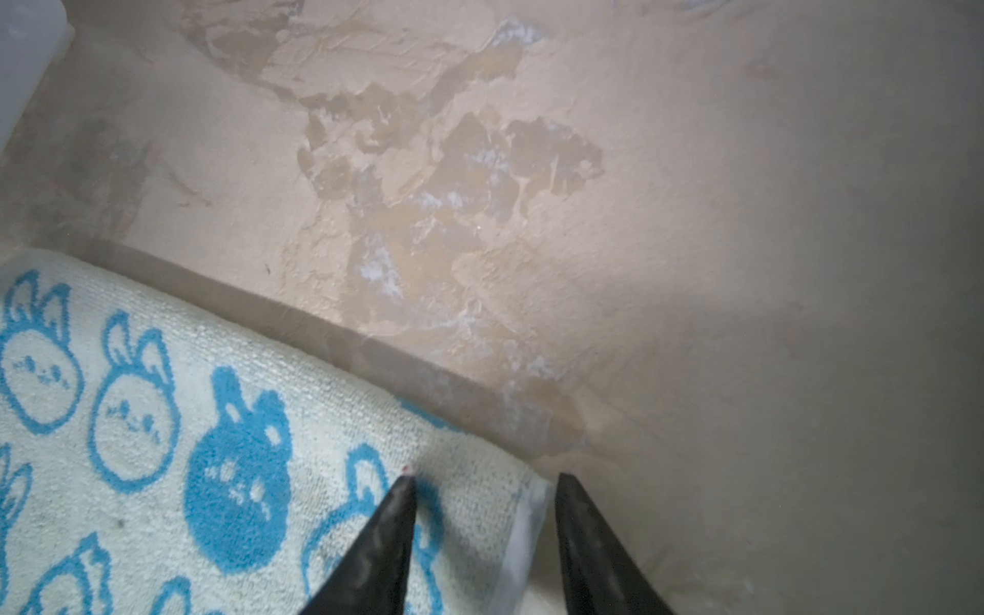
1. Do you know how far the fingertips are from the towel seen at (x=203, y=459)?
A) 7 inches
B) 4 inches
B
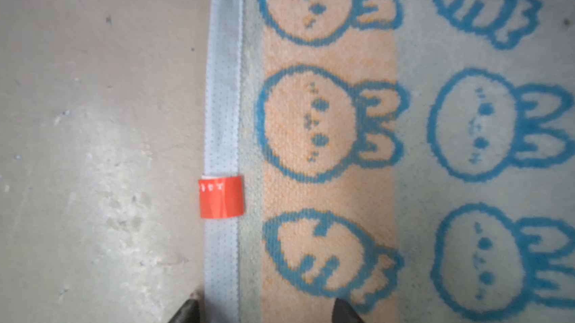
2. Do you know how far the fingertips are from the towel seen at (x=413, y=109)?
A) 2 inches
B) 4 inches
B
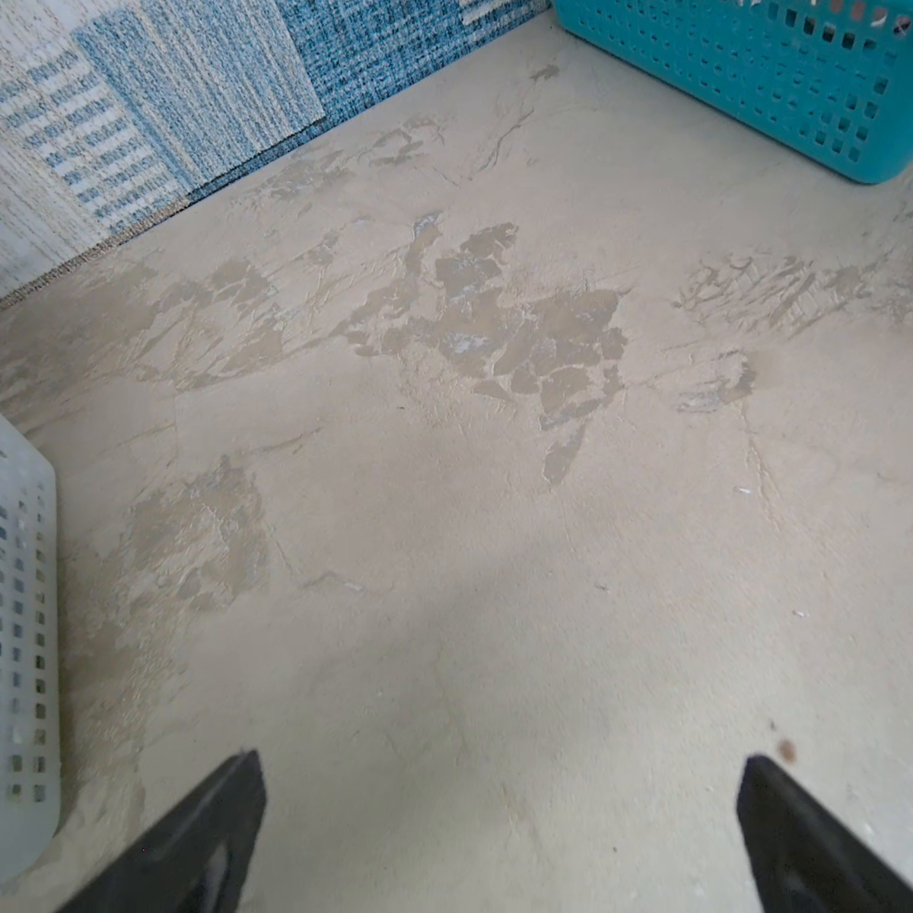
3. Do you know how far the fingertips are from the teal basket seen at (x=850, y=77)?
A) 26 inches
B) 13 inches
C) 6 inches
B
